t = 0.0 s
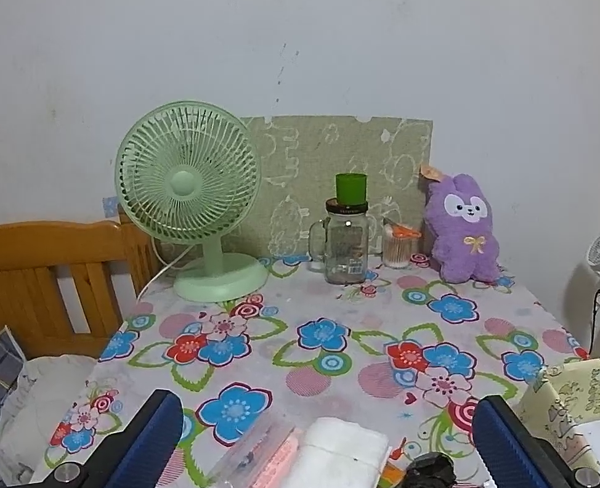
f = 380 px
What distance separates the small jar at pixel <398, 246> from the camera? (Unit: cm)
Seen from the camera, the small jar at pixel <398, 246> lies at a depth of 71.0 cm.
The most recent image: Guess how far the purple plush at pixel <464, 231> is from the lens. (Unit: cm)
Seen from the camera, the purple plush at pixel <464, 231> lies at a depth of 65.4 cm.
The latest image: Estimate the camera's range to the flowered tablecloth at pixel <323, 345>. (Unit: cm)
The flowered tablecloth at pixel <323, 345> is at a depth of 49.9 cm.
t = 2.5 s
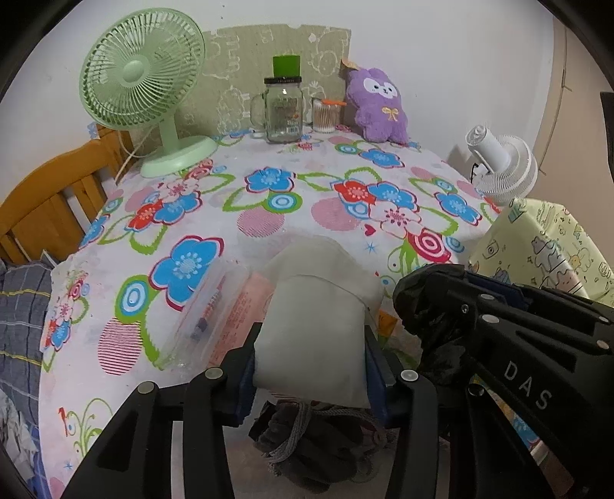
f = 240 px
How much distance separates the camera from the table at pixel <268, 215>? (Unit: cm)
Relative to the camera, the table at pixel <268, 215> sits at a depth of 26.9 cm.
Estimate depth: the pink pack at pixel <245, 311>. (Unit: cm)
The range from the camera to the pink pack at pixel <245, 311> is 17.6 cm.
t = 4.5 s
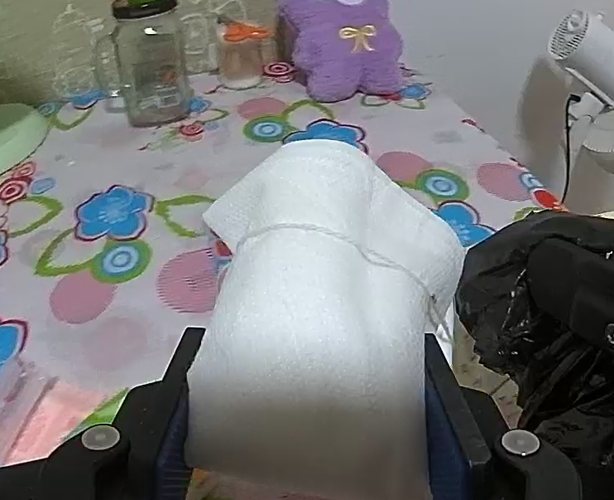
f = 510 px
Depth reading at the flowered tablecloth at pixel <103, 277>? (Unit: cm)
The flowered tablecloth at pixel <103, 277> lies at roughly 36.9 cm from the camera.
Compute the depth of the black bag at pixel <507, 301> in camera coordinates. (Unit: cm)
The distance between the lens and the black bag at pixel <507, 301> is 14.5 cm.
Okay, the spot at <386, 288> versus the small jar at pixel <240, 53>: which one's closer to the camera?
Between the spot at <386, 288> and the small jar at pixel <240, 53>, the lens is nearest to the spot at <386, 288>.
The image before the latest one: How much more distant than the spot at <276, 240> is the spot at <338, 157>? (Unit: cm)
Relative to the camera, the spot at <338, 157> is deeper than the spot at <276, 240> by 14.6 cm.
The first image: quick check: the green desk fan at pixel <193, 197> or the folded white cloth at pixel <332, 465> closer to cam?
The green desk fan at pixel <193, 197> and the folded white cloth at pixel <332, 465> differ in depth, and the closer of them is the folded white cloth.
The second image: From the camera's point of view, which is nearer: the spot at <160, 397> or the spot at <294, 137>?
Measured from the camera, the closer of the spot at <160, 397> and the spot at <294, 137> is the spot at <160, 397>.
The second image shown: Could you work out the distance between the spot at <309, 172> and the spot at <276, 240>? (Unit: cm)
The vector from the spot at <309, 172> to the spot at <276, 240> has a length of 16.1 cm.
